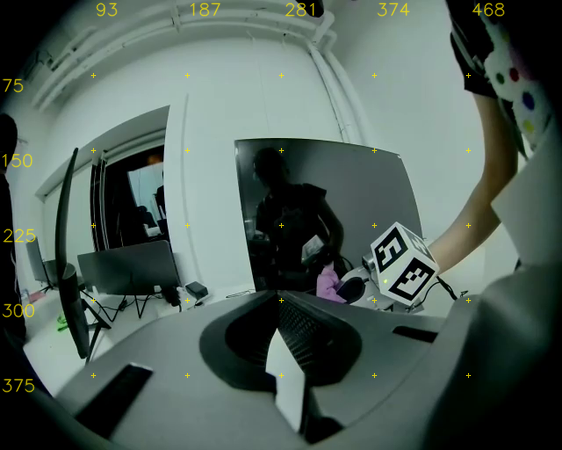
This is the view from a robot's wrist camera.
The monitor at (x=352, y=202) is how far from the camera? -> 30.8 centimeters
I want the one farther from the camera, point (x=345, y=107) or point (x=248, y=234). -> point (x=345, y=107)
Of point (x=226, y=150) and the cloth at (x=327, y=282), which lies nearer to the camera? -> the cloth at (x=327, y=282)
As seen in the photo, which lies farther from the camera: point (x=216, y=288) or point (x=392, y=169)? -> point (x=216, y=288)
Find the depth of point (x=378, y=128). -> 72.5 centimeters
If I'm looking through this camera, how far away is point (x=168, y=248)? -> 46.8 centimeters
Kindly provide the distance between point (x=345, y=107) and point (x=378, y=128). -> 28.9 centimeters
